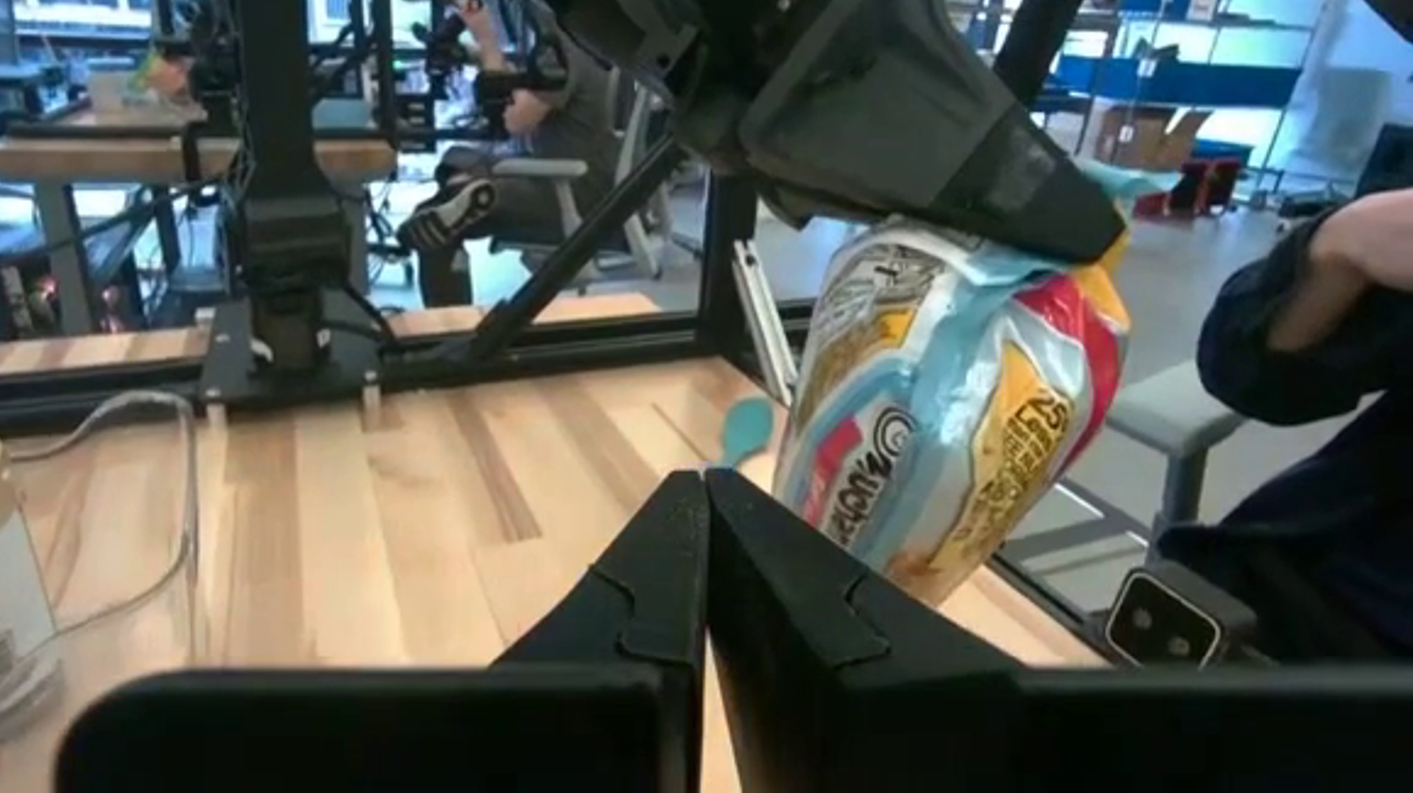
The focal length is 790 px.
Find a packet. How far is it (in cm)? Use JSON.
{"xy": [967, 333], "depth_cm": 14.9}
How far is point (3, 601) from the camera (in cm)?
30.1
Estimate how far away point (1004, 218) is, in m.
0.16
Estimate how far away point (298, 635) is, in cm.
37.7
